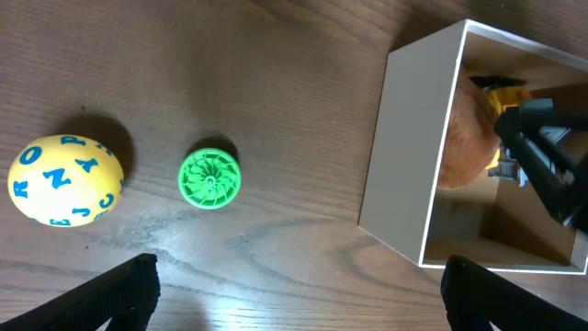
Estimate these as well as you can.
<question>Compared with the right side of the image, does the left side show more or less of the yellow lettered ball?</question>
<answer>more</answer>
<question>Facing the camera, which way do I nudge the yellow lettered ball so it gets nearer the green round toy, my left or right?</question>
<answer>left</answer>
